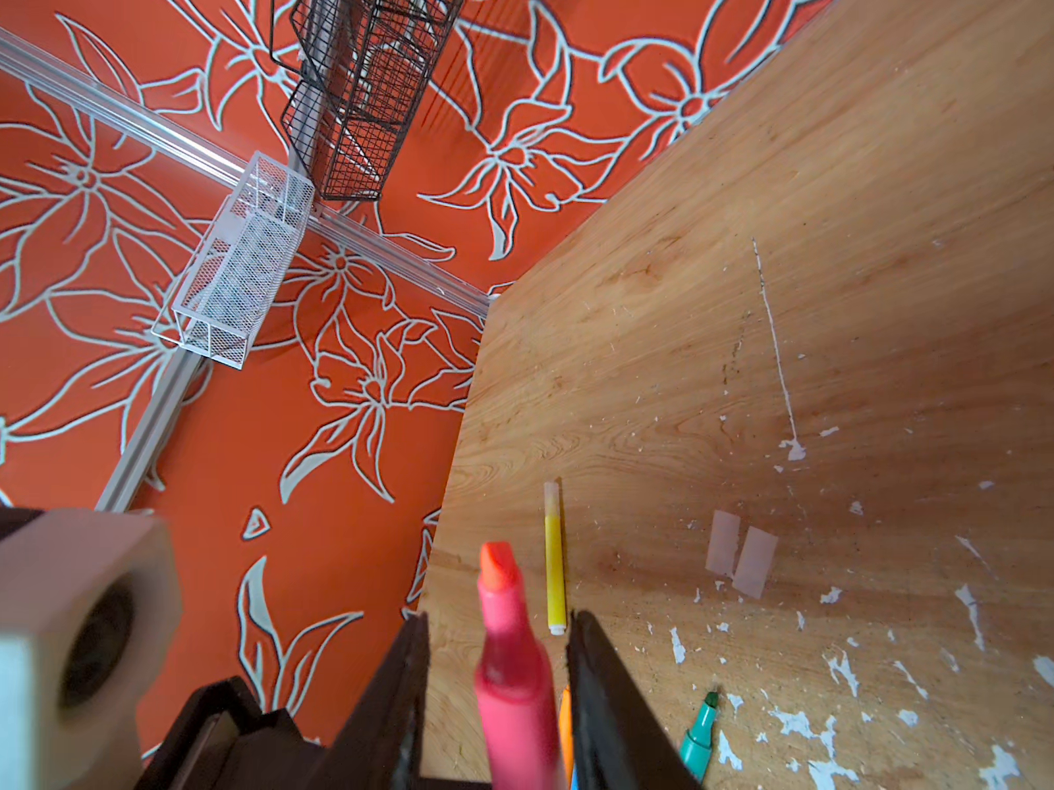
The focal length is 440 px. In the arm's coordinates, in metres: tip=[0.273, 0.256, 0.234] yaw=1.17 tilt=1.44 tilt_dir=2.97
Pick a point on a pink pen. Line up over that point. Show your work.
Pink pen: pixel (524, 738)
Spot straight below the gripper: (991, 748)
Error right in the picture: about 0.008 m (measured in the arm's xy plane; from this camera angle, the point appears left of the landing spot)
Error up in the picture: about -0.018 m (measured in the arm's xy plane; from this camera angle, the point appears above the landing spot)
Picture right, in the arm's axes = (cos(yaw), sin(yaw)) = (cos(1.17), sin(1.17)) = (0.390, 0.921)
Picture up, in the arm's axes = (-sin(yaw), cos(yaw)) = (-0.921, 0.390)
Move = error right * picture right + error up * picture up = 0.008 * (0.390, 0.921) + (-0.018) * (-0.921, 0.390) = (0.020, 0.000) m
Goal = tip + move = (0.273, 0.256) + (0.020, 0.000) = (0.293, 0.256) m
Length of the move = sqrt(0.020^2 + 0.000^2) = 0.02000 m
Lined up to begin with (within 0.02 m)? 0.02000 >= 0.02, so no
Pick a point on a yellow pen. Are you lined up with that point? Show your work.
Yellow pen: pixel (555, 588)
Spot straight below the gripper: (991, 748)
Error right in the picture: about -0.231 m
Error up in the picture: about 0.145 m
Picture right, in the arm's axes = (cos(yaw), sin(yaw)) = (cos(1.17), sin(1.17)) = (0.390, 0.921)
Picture up, in the arm's axes = (-sin(yaw), cos(yaw)) = (-0.921, 0.390)
Move = error right * picture right + error up * picture up = -0.231 * (0.390, 0.921) + 0.145 * (-0.921, 0.390) = (-0.224, -0.156) m
Goal = tip + move = (0.273, 0.256) + (-0.224, -0.156) = (0.049, 0.100) m
Length of the move = sqrt((-0.224)^2 + (-0.156)^2) = 0.273 m
Lined up (within 0.02 m)? 0.273 >= 0.02, so no
